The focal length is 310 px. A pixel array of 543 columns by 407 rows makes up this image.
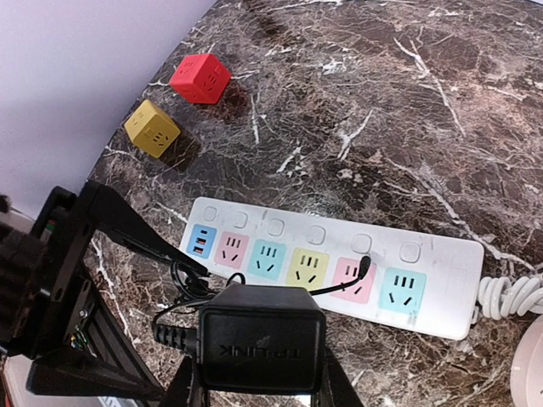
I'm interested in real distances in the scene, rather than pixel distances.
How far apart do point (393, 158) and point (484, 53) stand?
0.19 metres

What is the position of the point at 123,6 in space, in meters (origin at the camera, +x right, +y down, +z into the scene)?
(-0.305, -0.410, 0.490)

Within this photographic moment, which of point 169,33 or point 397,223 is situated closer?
point 397,223

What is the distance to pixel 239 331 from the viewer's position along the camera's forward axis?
7.8 centimetres

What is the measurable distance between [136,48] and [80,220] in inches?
22.44

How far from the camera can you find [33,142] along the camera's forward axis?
0.48m

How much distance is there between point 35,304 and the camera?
0.12 metres

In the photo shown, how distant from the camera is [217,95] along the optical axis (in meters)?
0.44

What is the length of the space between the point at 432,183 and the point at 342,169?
0.09 metres

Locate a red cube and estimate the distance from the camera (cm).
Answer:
(200, 78), 40.2 cm

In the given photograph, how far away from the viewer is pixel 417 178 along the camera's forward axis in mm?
270

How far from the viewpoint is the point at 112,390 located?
129 millimetres

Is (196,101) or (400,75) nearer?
(400,75)

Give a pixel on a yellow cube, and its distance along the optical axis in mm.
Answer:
(152, 127), 419 mm

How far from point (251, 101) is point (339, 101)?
0.13m

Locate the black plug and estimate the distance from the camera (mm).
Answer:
(260, 335), 77 mm

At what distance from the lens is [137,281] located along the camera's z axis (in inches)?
15.33

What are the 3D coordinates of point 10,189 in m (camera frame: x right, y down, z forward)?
(-0.550, -0.031, 0.479)

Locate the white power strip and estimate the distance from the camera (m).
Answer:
(436, 291), 0.202 m

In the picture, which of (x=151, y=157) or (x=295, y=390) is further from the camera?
(x=151, y=157)

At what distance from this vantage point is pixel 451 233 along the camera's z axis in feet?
0.78
